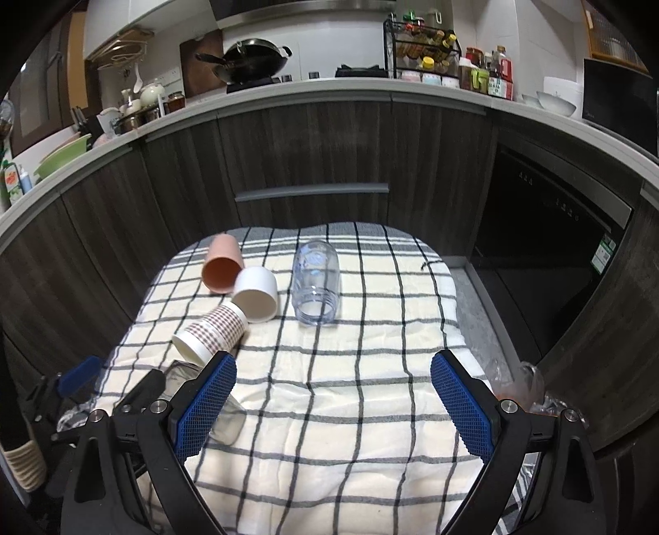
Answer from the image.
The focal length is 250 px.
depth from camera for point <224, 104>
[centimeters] approx. 62.7 cm
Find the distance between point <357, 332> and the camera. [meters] approx. 0.342 m
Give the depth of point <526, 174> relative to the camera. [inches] approx. 21.6 in
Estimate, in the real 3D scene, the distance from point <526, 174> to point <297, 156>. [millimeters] approx. 758 mm
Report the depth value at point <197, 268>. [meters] approx. 0.471 m
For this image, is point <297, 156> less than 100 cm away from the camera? yes
